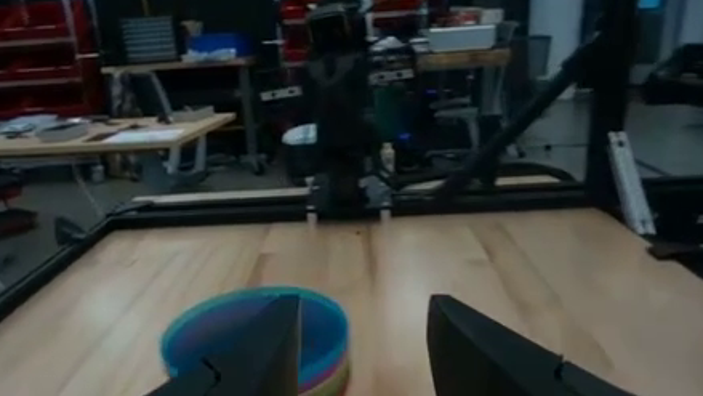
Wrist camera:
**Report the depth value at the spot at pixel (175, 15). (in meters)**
Roughly 4.544 m

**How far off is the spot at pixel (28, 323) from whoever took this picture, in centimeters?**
Roughly 51.8 cm

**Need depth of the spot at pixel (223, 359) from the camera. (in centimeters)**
Roughly 7.2 cm

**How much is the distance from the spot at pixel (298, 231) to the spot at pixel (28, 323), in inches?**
Roughly 14.2 in

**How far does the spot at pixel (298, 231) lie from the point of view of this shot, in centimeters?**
Roughly 75.1 cm

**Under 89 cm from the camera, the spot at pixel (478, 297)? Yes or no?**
Yes

